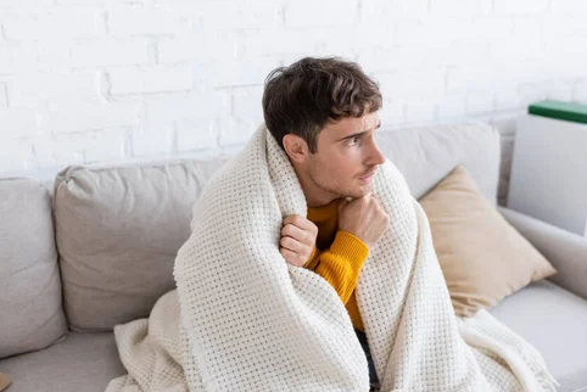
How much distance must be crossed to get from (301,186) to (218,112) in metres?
0.71

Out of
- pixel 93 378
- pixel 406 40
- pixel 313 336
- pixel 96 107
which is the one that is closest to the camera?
pixel 313 336

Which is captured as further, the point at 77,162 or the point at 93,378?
the point at 77,162

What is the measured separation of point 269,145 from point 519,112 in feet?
5.09

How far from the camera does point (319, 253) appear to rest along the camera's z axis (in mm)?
1540

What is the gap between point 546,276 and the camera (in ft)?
7.10

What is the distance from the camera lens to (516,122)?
103 inches

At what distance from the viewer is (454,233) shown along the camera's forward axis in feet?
6.68

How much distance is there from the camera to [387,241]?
1.55 m

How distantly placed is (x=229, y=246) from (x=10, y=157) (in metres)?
0.81

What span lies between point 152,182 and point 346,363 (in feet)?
2.45

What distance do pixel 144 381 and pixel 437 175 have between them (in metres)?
1.11

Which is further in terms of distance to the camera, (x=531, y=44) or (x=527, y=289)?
(x=531, y=44)

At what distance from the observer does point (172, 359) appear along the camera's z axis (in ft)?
5.14

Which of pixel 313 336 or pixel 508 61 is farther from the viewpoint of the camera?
pixel 508 61

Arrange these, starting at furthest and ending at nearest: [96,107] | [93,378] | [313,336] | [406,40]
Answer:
[406,40]
[96,107]
[93,378]
[313,336]

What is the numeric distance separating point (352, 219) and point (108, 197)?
64 centimetres

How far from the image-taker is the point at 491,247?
2043 mm

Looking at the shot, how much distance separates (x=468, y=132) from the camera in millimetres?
2310

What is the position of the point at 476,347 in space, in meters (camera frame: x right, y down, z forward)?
(0.43, 0.36, 1.73)

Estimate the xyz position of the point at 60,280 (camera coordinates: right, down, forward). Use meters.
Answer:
(-0.59, 0.21, 1.79)

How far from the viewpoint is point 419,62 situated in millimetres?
2449

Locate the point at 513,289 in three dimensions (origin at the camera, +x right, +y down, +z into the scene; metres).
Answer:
(0.61, 0.26, 2.02)
